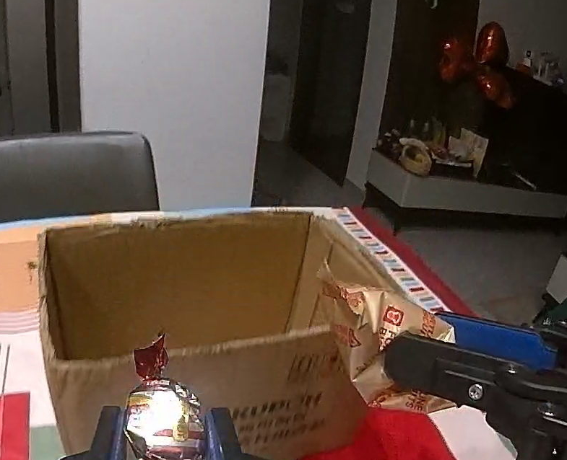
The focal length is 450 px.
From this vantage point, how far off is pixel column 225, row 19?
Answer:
131.6 cm
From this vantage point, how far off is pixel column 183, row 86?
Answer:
136.7 cm
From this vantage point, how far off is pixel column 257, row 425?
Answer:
27.5 cm
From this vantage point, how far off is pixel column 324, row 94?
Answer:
328.5 cm
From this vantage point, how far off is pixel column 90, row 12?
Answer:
113.3 cm
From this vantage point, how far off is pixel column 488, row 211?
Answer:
280.4 cm
